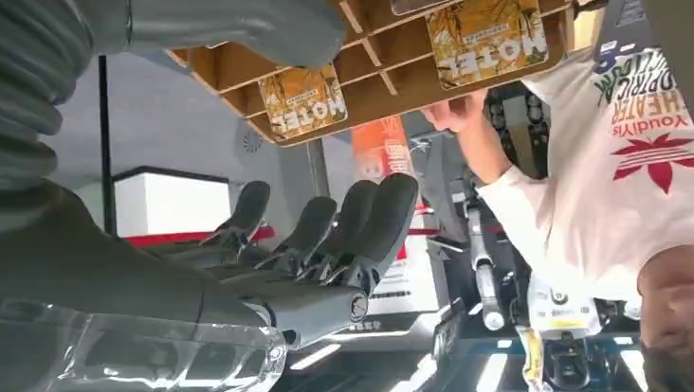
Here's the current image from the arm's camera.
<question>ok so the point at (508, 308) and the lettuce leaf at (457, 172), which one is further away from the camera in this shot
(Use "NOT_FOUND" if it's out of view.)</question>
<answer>NOT_FOUND</answer>
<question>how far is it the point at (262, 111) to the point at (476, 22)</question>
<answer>15.1 cm</answer>
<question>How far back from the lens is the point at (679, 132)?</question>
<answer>72.6 cm</answer>
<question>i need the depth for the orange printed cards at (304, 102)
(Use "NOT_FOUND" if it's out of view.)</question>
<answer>27.6 cm</answer>
